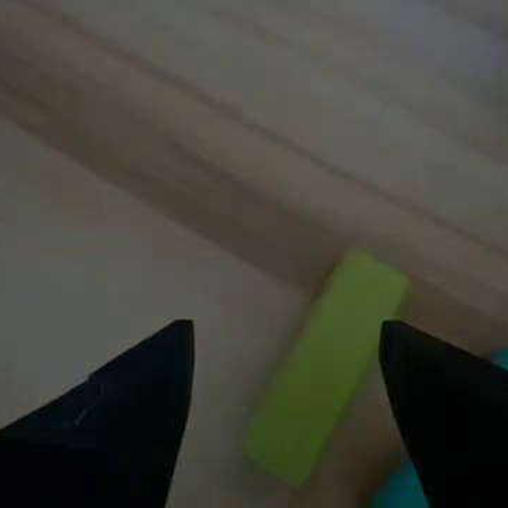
Query: The yellow-green block at pixel (319, 378): how long? Roughly is fine.
Result: 3 inches
Query: Please tell me the depth of the yellow-green block at pixel (319, 378) as seen from the camera. Roughly is fine.
Result: 6 inches
Query: need width of the yellow-green block at pixel (319, 378)
Roughly is fine.
Result: 1 inch
